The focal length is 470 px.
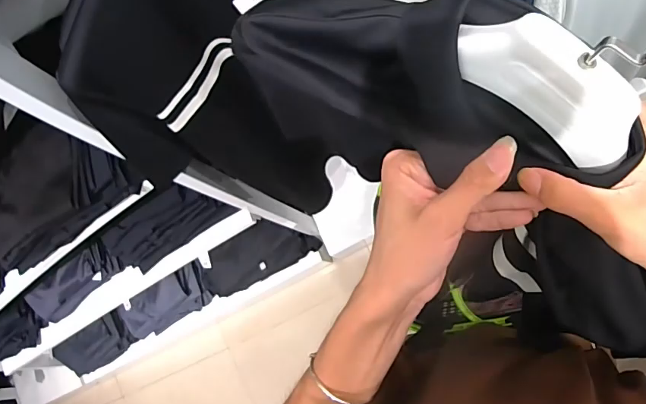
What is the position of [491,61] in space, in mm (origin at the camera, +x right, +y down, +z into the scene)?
(89, -78, 234)

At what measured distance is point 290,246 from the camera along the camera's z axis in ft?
4.54

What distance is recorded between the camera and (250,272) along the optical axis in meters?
1.44

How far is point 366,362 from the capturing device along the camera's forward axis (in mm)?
306

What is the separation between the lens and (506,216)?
265 millimetres

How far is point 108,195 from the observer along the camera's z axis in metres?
0.68

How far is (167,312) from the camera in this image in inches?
57.31

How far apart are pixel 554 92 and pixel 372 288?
0.15 m

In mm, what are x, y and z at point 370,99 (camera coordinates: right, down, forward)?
(31, -68, 307)

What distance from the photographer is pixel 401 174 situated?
269 millimetres

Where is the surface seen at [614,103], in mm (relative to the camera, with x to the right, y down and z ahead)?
(146, -51, 199)

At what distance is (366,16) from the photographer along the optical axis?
27.3 centimetres

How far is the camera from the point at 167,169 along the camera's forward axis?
0.63 meters
